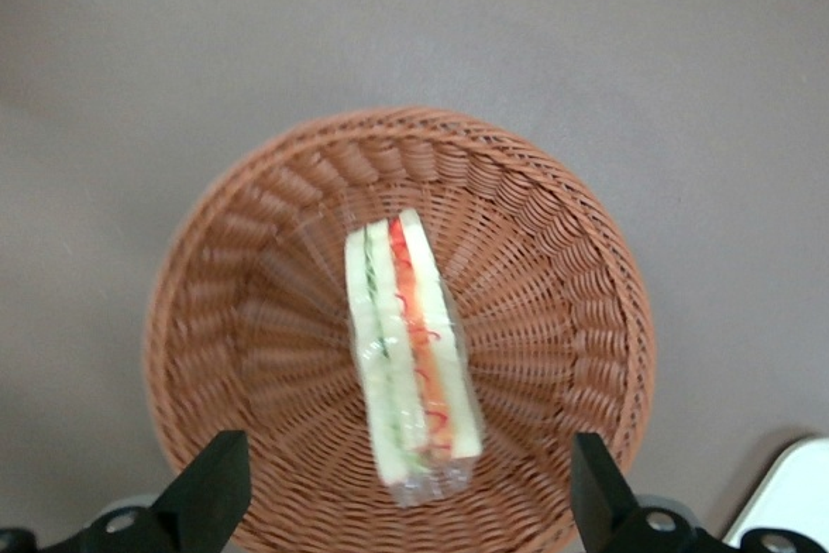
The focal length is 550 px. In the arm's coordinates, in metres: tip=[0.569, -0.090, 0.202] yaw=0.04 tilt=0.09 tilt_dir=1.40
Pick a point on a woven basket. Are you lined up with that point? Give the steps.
Woven basket: at (246, 346)
Spot straight below the gripper: (424, 360)
Error right in the image ≈ -0.119 m
Error up in the image ≈ -0.012 m, ignoring height (the point only appears above the landing spot because of the viewpoint)
Image right, in the arm's axes = (cos(yaw), sin(yaw)) = (cos(0.04), sin(0.04)) = (0.999, 0.040)
Image up, in the arm's axes = (-sin(yaw), cos(yaw)) = (-0.040, 0.999)
Move = error right × image right + error up × image up = -0.119 × (0.999, 0.040) + (-0.012) × (-0.040, 0.999) = (-0.118, -0.017) m
New position = tip + move = (0.569, -0.090) + (-0.118, -0.017) = (0.451, -0.107) m
Distance to move = √((-0.118)² + (-0.017)²) = 0.119 m
Lined up (within 0.02 m)? 0.119 ≥ 0.02, so no
